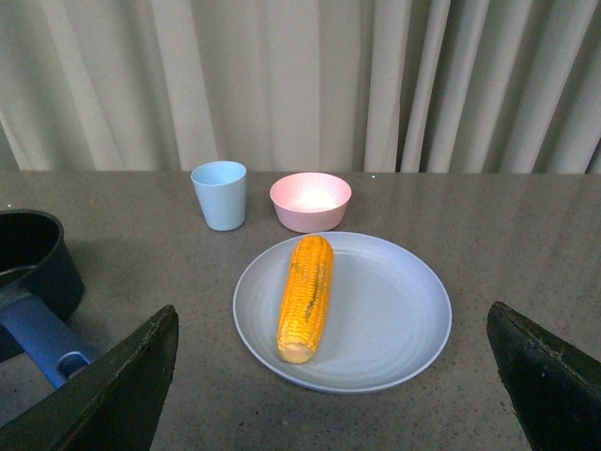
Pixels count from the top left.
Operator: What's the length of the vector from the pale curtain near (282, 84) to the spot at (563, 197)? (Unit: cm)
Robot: Best guess: 51.6 cm.
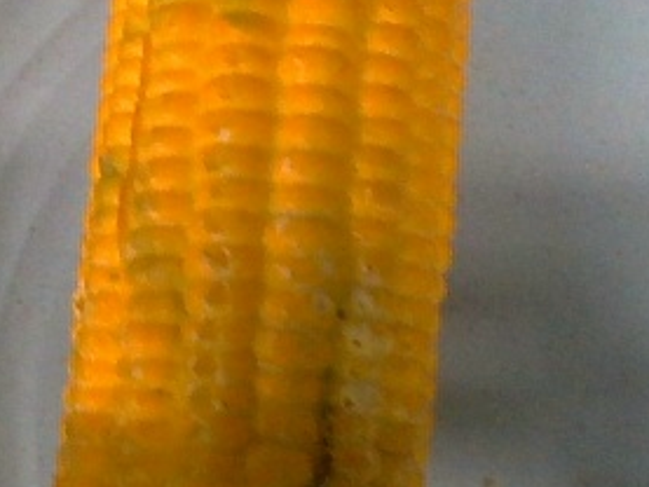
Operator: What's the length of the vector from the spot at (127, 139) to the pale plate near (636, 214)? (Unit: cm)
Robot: Best guess: 8.3 cm.
